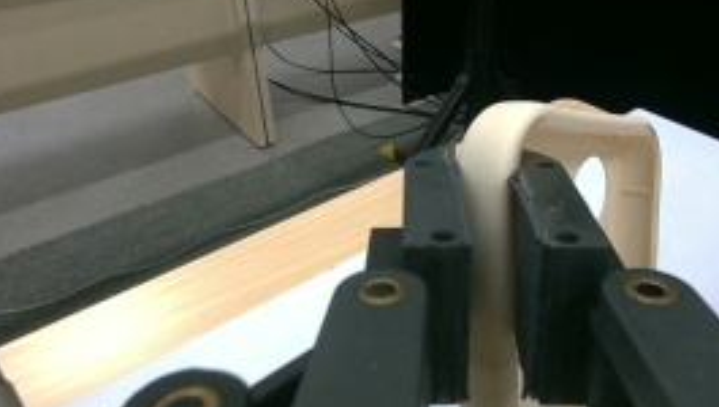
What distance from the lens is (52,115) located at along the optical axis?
2182mm

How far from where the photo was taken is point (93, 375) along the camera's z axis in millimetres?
412

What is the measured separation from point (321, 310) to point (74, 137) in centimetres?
189.5

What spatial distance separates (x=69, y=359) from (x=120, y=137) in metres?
1.738

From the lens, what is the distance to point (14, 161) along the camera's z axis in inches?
76.84

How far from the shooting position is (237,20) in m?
1.638

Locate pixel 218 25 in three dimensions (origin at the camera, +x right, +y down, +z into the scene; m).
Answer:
(-0.380, -0.486, 1.628)

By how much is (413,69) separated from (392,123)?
14.45 inches

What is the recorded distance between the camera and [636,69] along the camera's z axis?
1179 millimetres

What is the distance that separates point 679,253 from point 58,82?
1.484 metres

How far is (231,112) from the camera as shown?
6.556 ft

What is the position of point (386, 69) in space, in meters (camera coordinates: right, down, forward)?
(0.111, -0.531, 2.303)

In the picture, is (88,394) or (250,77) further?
(250,77)

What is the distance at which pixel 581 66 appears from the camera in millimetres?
1299

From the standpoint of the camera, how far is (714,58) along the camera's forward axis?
101.8 cm

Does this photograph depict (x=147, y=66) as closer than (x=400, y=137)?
Yes

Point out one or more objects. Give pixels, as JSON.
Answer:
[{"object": "case", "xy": [562, 139]}]

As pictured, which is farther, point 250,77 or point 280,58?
point 280,58
